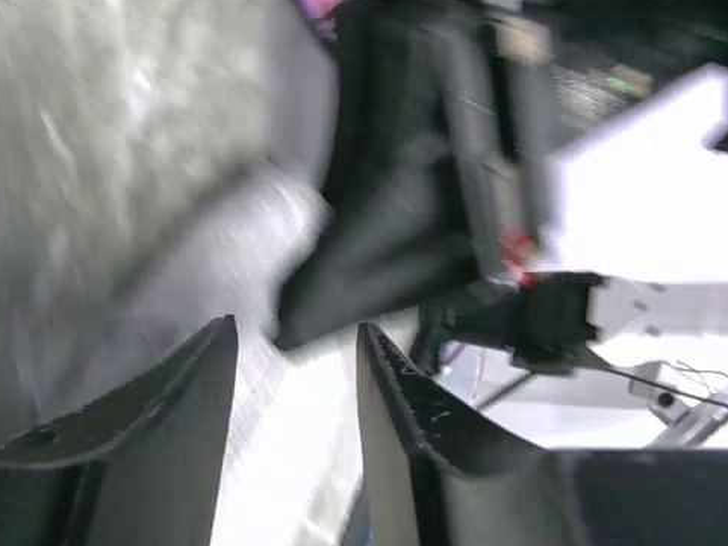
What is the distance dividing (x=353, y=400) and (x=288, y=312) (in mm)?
169

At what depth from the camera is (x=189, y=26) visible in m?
0.155

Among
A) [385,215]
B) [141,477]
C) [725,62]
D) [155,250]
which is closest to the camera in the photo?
[141,477]

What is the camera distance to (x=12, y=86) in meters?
0.107

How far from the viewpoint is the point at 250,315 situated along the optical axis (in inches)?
8.42

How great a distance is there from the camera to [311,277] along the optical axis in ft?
0.653

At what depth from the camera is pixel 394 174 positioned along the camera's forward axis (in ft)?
0.591

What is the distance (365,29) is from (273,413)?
0.489 ft

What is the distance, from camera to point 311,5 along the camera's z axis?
0.214 m

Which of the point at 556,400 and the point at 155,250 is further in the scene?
the point at 556,400

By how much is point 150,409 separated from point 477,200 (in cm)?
13.2

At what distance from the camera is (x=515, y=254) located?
0.206m

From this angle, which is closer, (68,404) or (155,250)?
(68,404)

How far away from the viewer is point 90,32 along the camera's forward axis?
12.2 cm

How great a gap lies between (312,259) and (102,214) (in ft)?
0.259

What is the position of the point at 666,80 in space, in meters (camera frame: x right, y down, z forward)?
(0.103, -0.065, 0.207)

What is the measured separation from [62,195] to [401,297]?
0.399 feet

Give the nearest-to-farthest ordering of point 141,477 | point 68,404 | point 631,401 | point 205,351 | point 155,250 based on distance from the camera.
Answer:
1. point 141,477
2. point 205,351
3. point 68,404
4. point 155,250
5. point 631,401

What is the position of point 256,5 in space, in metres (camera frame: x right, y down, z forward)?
(-0.034, -0.085, 0.184)

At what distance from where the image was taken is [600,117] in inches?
7.92

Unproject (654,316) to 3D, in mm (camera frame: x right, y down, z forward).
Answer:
(219, 33, 464)

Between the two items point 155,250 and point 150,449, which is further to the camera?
point 155,250
